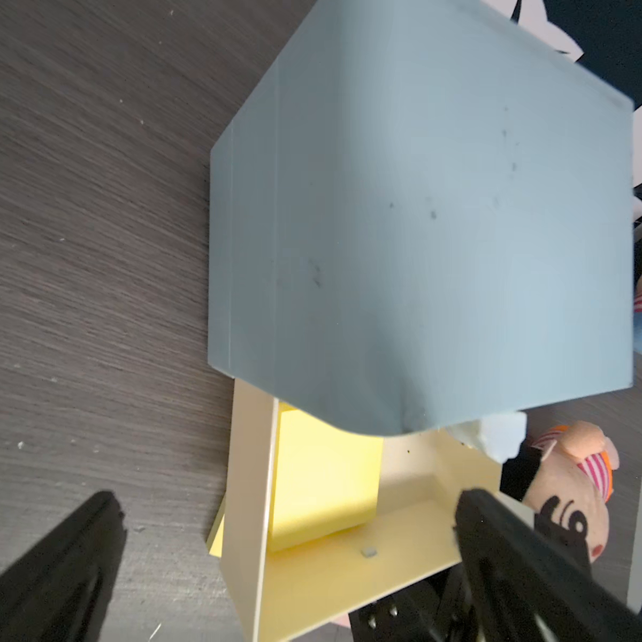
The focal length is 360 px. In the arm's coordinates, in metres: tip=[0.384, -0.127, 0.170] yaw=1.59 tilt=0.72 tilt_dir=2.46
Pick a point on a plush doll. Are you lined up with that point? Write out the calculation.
Plush doll: pixel (557, 475)
Where the gripper would land if it went straight down: (165, 408)
Error right in the picture ≈ 0.310 m
Error up in the picture ≈ -0.072 m
Picture right, in the arm's axes = (cos(yaw), sin(yaw)) = (cos(1.59), sin(1.59)) = (-0.019, 1.000)
Picture up, in the arm's axes = (-sin(yaw), cos(yaw)) = (-1.000, -0.019)
Move = error right × picture right + error up × picture up = 0.310 × (-0.019, 1.000) + (-0.072) × (-1.000, -0.019) = (0.066, 0.311) m
Goal = tip + move = (0.384, -0.127) + (0.066, 0.311) = (0.450, 0.184) m
Length of the move = √(0.066² + 0.311²) = 0.318 m
Lined up (within 0.02 m)? 0.318 ≥ 0.02, so no
